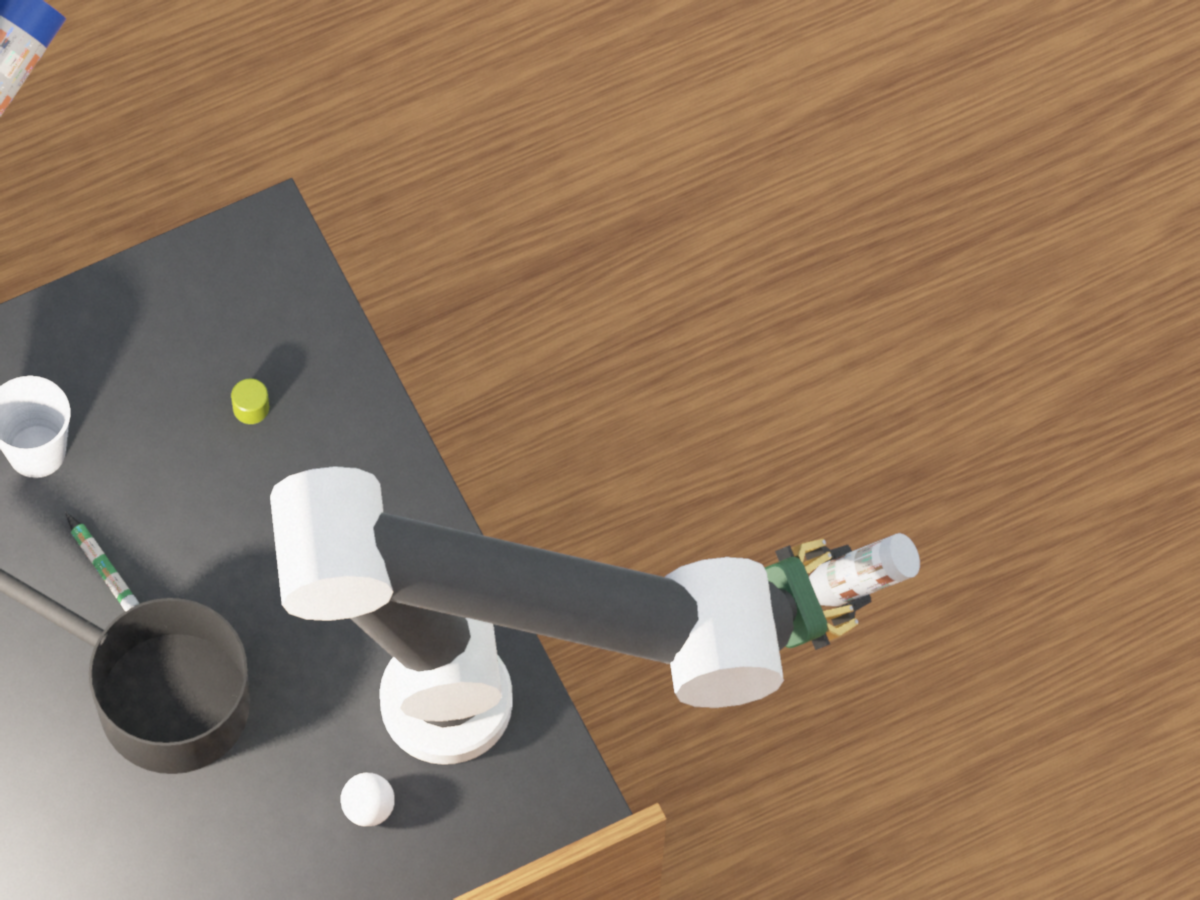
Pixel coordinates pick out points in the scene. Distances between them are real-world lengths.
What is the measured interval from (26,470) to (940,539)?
1333 millimetres

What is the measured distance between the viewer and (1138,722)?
556.7 centimetres

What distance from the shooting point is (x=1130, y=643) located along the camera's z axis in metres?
5.611

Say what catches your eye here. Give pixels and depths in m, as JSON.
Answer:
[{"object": "pot", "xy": [159, 678], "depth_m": 4.809}, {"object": "marker", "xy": [101, 563], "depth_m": 4.851}]

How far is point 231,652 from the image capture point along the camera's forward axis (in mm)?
4801

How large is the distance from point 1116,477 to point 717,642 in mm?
1460

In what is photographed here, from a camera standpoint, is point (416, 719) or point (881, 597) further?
point (881, 597)

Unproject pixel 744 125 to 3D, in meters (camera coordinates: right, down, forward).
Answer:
(0.194, -0.436, 5.912)

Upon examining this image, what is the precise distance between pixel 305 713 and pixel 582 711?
2.689 feet

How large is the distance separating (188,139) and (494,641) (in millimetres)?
1442

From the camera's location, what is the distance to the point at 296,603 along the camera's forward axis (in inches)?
170.87

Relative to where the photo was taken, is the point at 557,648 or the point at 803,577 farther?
the point at 557,648

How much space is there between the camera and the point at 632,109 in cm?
591.9

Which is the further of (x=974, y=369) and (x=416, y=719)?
(x=974, y=369)

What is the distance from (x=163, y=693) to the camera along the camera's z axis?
15.755 feet

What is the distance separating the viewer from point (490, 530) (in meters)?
5.662

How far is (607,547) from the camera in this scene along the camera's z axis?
222.63 inches

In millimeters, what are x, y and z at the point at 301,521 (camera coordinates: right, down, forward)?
(-294, 70, 4325)
